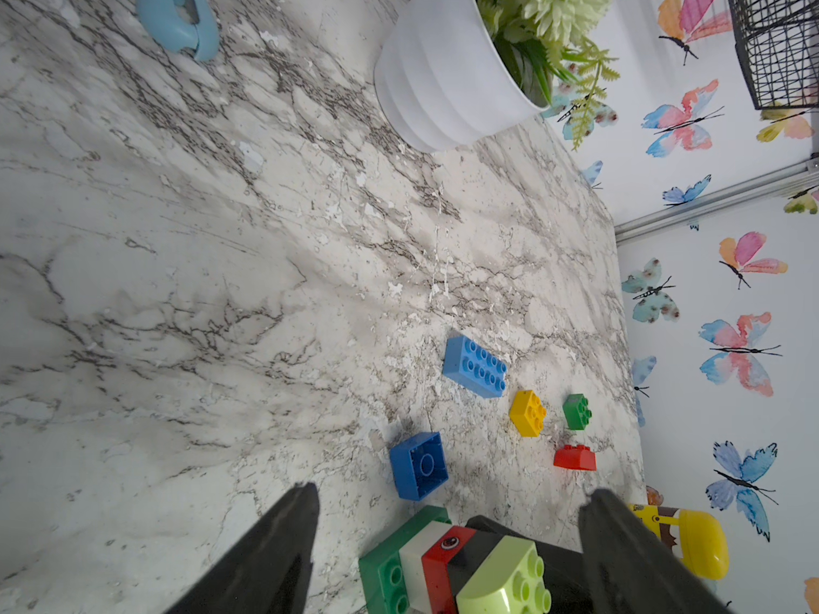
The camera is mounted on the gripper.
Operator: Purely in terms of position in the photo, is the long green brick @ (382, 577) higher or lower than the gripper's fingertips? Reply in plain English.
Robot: In the photo, the long green brick @ (382, 577) appears lower than the gripper's fingertips.
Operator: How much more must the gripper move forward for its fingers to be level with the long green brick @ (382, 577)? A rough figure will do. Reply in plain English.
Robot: The forward offset of the long green brick @ (382, 577) from the gripper's fingertips along the gripper's pointing direction is 2 inches.
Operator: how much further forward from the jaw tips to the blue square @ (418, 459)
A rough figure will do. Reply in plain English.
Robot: Moving straight along its axis, the tool tip reaches the level of the blue square @ (418, 459) after 4 inches.
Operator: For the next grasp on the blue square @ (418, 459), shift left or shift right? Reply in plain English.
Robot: Measured against the claw, the blue square @ (418, 459) lies left.
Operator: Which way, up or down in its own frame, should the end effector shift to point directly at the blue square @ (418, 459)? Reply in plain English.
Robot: In the gripper's frame, the vertical direction toward the blue square @ (418, 459) is down.
